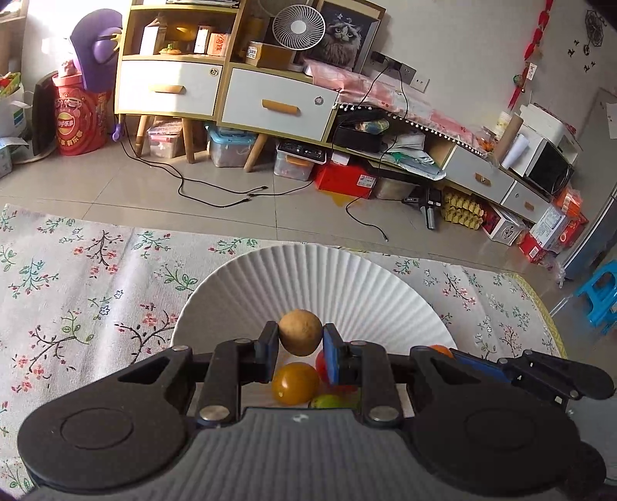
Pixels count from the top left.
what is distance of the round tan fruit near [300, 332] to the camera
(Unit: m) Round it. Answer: The depth is 0.13 m.
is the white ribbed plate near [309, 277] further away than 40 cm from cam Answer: Nope
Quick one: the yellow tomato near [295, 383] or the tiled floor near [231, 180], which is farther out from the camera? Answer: The tiled floor is further away.
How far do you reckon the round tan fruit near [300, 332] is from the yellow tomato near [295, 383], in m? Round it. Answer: 0.05 m
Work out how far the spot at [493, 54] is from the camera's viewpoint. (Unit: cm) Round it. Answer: 88 cm, roughly.
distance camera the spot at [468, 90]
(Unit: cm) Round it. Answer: 104 cm or so.
